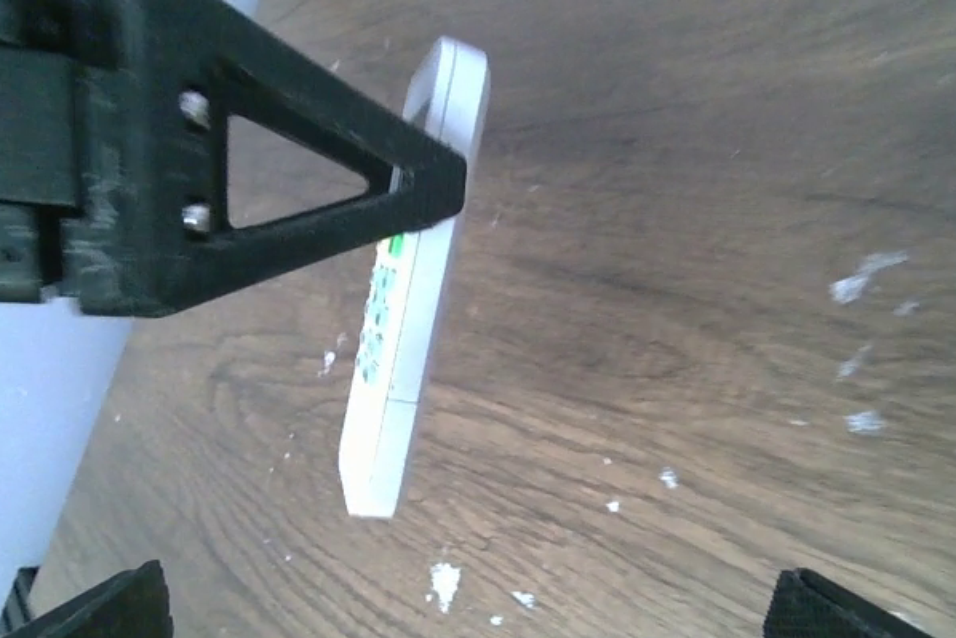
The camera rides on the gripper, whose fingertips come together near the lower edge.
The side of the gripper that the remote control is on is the left.
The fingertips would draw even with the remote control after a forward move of 100 mm.
